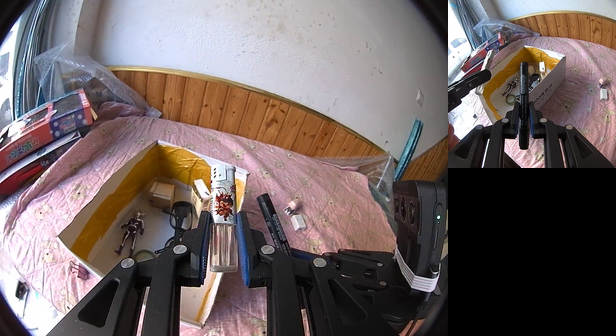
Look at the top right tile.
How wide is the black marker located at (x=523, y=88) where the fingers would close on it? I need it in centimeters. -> I'd put it at 1.4 centimeters.
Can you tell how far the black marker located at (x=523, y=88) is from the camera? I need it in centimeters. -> 12.2 centimeters or so.
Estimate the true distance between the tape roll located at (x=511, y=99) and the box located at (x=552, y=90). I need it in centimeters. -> Somewhere around 17.7 centimeters.
